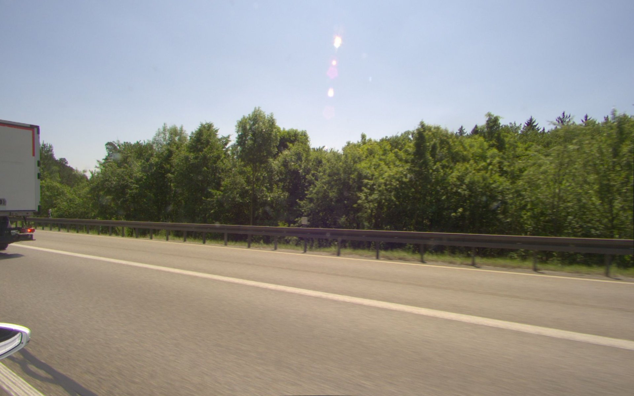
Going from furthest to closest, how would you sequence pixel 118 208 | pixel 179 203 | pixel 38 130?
pixel 118 208 > pixel 179 203 > pixel 38 130

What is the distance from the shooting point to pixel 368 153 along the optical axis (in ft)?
69.8

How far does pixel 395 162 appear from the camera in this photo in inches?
669

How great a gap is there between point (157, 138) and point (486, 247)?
28.4 m

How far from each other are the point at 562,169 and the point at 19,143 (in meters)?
18.6

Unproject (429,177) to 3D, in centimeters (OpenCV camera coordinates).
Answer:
(526, -118, 1515)

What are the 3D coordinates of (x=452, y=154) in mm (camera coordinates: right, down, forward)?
(7132, -2526, 17085)

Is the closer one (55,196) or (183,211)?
(183,211)

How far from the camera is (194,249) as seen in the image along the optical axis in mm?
11357

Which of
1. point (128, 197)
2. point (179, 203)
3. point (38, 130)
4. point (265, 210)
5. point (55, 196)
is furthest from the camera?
point (55, 196)

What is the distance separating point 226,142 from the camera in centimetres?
2627

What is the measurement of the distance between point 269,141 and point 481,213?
13.0 metres

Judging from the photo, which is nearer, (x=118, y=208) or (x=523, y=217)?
(x=523, y=217)

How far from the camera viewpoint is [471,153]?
17008mm

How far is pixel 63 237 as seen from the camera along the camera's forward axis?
1562 cm

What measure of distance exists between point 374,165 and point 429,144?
3302 millimetres

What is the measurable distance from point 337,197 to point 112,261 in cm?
1161

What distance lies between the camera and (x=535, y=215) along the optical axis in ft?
48.4

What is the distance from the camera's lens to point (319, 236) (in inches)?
415

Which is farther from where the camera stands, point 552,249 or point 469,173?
point 469,173

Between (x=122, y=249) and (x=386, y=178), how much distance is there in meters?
10.6

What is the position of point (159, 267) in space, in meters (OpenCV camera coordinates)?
(-3.88, 1.50, 7.99)

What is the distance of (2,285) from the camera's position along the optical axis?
6.14 metres
